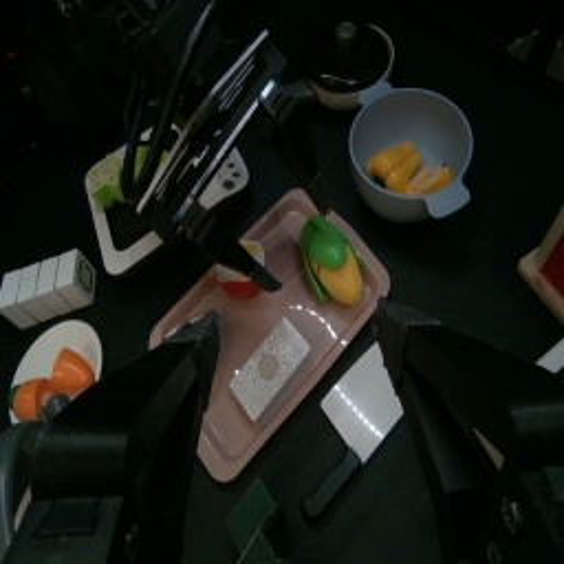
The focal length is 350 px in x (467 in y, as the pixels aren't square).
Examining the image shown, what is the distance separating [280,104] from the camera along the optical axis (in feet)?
0.899

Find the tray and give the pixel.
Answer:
(276, 342)

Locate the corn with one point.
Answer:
(331, 258)

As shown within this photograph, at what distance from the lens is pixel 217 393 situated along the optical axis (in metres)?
0.400

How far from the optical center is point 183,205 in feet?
0.930

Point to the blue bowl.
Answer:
(413,157)

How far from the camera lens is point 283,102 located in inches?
10.77
